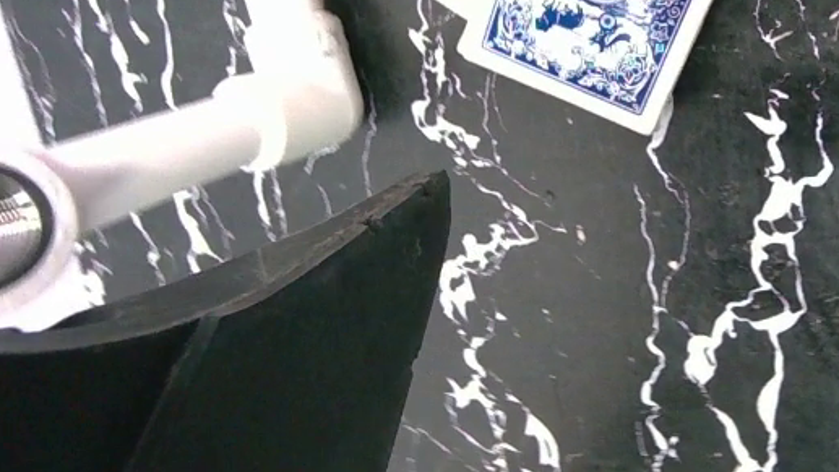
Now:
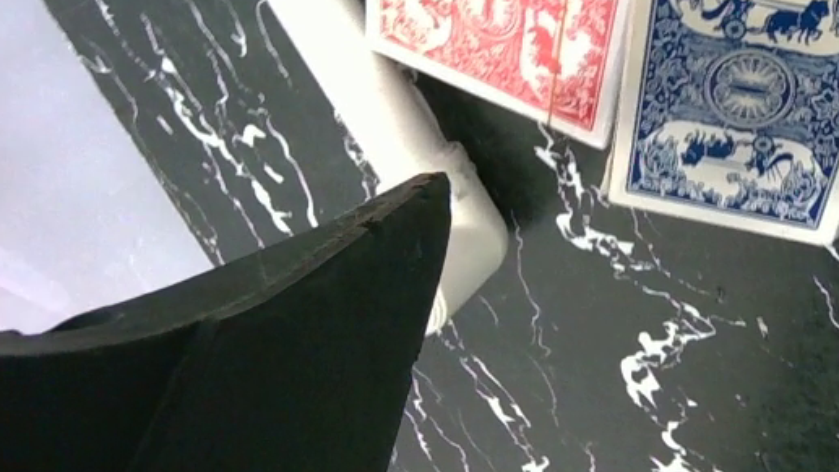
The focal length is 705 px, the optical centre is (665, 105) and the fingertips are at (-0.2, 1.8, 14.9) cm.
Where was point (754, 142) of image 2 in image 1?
[600, 18]
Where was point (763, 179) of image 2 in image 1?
[602, 56]
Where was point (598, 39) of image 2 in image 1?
out of view
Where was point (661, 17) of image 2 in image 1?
out of view
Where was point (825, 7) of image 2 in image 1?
out of view
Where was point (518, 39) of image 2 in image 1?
out of view
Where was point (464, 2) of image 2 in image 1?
out of view
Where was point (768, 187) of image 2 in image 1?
[605, 65]
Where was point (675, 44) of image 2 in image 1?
out of view
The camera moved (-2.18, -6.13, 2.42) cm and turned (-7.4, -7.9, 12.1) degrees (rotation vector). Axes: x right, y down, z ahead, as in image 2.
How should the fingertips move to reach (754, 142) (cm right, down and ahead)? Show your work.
Match in image 1: (600, 18)
Lens distortion: small
Without the rotation = (600, 18) rotated by (7.4, 7.9, -12.1) degrees = (670, -70)
Parallax in y = -70 - 142 = -212 px
Pixels from centre = -70 - 105 = -175 px
Depth = (focal length · move down - pixels from centre · move ahead) / parallax = (705 · (-6.13) - (-175) · 2.42) / (-212) = (-4321.65 - (-423.5)) / (-212) = -3898.15 / (-212) = 18.4 cm
Right of the camera = (x - centre x) · depth / focal length = (754 - 665) · 18.4 / 705 = 2.3 cm
Down from the camera = (y - centre y) · depth / focal length = (142 - 105) · 18.4 / 705 = 1.0 cm
From the fingertips = (right, down, depth) - fingertips = (2.3, 1.0, 18.4) - (-0.2, 1.8, 14.9) = (2.5, -0.8, 3.5) cm
Would closing now pinch that exact spot? no
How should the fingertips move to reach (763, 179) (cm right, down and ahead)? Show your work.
Match in image 1: (602, 56)
Lens distortion: small
Without the rotation = (602, 56) rotated by (7.4, 7.9, -12.1) degrees = (680, -32)
Parallax in y = -32 - 179 = -211 px
Pixels from centre = -32 - 105 = -137 px
Depth = (focal length · move down - pixels from centre · move ahead) / parallax = (705 · (-6.13) - (-137) · 2.42) / (-211) = (-4321.65 - (-331.54)) / (-211) = -3990.11 / (-211) = 18.9 cm
Right of the camera = (x - centre x) · depth / focal length = (763 - 665) · 18.9 / 705 = 2.6 cm
Down from the camera = (y - centre y) · depth / focal length = (179 - 105) · 18.9 / 705 = 2.0 cm
From the fingertips = (right, down, depth) - fingertips = (2.6, 2.0, 18.9) - (-0.2, 1.8, 14.9) = (2.8, 0.2, 4.0) cm
Would closing now pinch that exact spot? no
